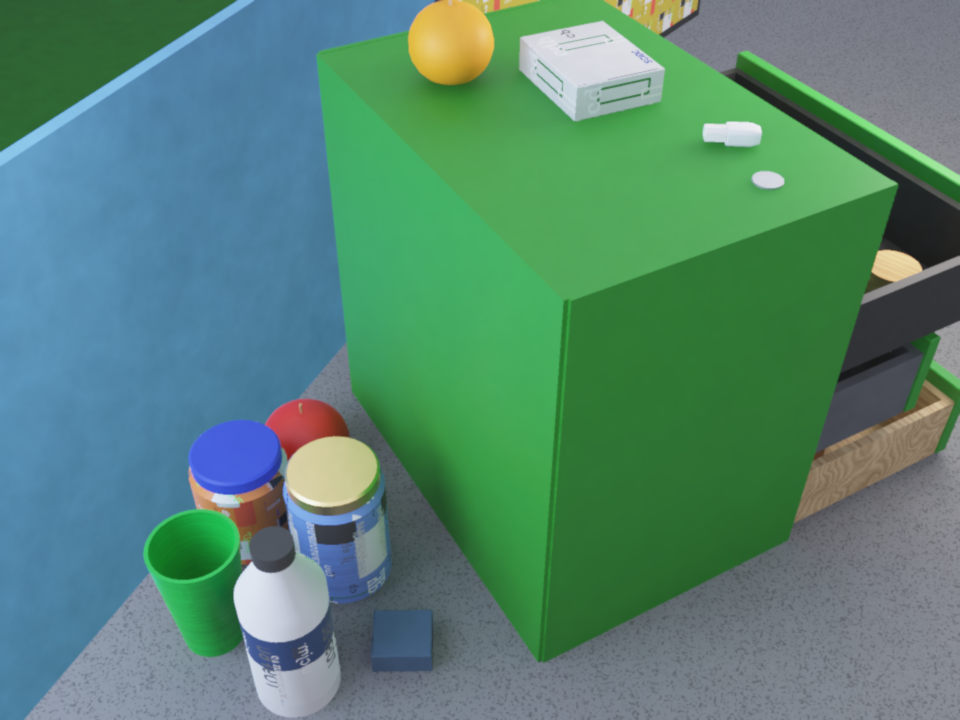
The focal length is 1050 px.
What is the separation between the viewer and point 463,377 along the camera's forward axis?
778 millimetres

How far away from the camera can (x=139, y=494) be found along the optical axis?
149.2 centimetres

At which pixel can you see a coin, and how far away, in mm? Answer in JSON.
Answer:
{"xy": [767, 180], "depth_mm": 690}

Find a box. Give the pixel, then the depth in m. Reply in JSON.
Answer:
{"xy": [590, 70], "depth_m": 0.753}

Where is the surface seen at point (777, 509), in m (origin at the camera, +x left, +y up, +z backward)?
(-0.250, -0.125, -0.884)

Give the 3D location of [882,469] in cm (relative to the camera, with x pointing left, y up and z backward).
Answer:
(-36.9, -10.0, -96.7)

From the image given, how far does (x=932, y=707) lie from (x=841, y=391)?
0.823 ft

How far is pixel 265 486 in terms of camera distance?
859 millimetres

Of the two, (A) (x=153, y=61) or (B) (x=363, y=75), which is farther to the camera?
(A) (x=153, y=61)

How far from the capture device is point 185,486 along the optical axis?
1597 millimetres

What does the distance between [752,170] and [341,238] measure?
383mm

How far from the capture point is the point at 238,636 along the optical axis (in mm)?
843

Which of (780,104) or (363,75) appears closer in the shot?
(363,75)

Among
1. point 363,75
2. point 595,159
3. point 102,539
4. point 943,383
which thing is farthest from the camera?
point 102,539

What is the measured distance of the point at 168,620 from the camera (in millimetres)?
866

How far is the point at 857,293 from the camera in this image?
2.445 ft

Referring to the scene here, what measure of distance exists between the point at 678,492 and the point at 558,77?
31.6cm

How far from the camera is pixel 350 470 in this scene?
32.36 inches

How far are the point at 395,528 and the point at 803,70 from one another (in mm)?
1069
